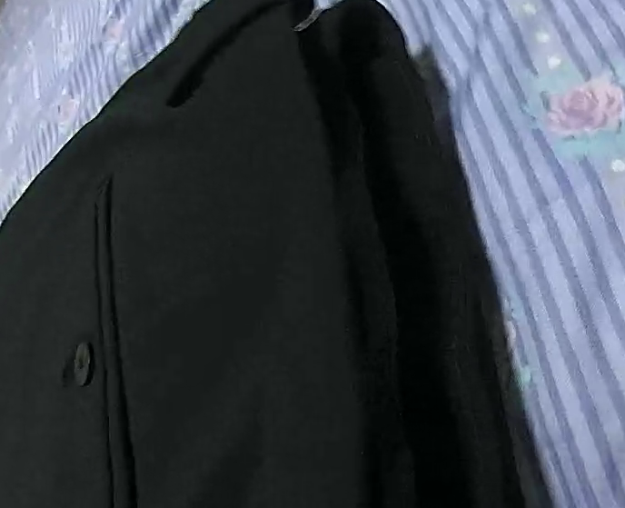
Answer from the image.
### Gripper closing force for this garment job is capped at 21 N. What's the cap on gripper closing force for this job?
21 N

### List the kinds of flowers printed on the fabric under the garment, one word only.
Roses

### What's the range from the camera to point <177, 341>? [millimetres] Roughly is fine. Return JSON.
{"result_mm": 155}

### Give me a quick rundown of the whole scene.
A black garment with a buttoned pocket lies on a bed sheet or similar printed cloth. The cloth has blue and lavender stripes with pink roses on it.

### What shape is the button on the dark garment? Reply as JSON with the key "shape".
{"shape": "round"}

